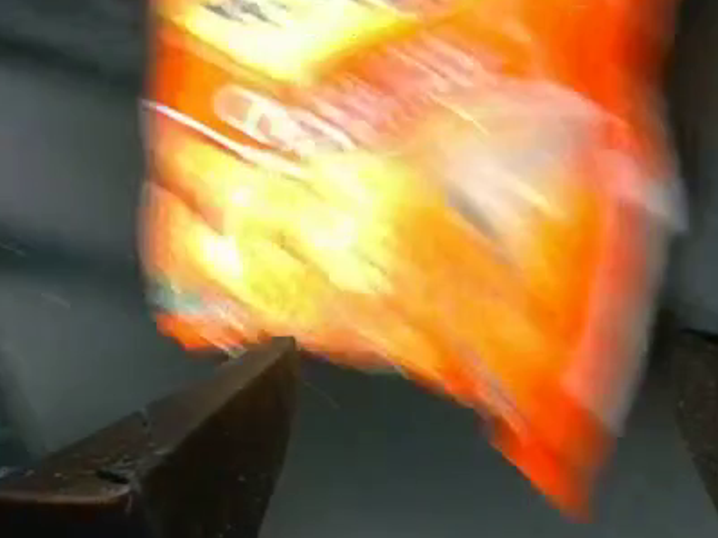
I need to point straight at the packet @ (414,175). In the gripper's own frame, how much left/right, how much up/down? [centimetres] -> left: 1.5; up: 3.4
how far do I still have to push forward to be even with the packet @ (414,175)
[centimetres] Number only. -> 1.1
